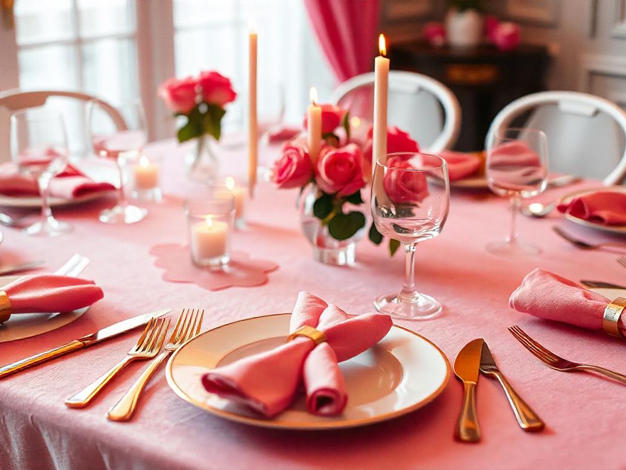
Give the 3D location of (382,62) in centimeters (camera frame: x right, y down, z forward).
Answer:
(10, -25, 116)

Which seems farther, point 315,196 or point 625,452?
point 315,196

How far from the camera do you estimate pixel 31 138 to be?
138 cm

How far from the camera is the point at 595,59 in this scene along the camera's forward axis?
3.34 m

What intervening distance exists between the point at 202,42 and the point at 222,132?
62.0 inches

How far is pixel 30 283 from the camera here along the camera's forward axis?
1.09 meters

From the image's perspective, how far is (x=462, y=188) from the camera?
1710mm

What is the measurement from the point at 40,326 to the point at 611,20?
2869mm

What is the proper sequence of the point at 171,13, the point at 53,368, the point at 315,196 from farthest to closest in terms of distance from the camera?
the point at 171,13, the point at 315,196, the point at 53,368

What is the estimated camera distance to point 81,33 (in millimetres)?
2857

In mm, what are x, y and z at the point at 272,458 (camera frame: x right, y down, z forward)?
(-38, 212, 772)

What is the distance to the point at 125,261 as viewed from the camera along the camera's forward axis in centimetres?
132

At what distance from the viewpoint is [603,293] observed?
1134mm

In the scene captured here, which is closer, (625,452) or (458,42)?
(625,452)

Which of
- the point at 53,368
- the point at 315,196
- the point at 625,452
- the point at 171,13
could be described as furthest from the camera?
the point at 171,13

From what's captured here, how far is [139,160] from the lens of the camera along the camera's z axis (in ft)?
5.58

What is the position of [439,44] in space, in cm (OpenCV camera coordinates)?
(56, -83, 354)

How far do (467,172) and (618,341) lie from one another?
726mm

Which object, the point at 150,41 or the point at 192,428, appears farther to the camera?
the point at 150,41

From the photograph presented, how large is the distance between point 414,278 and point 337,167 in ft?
0.69

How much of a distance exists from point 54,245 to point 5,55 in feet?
4.84

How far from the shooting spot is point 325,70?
11.6ft

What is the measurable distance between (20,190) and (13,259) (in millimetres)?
322
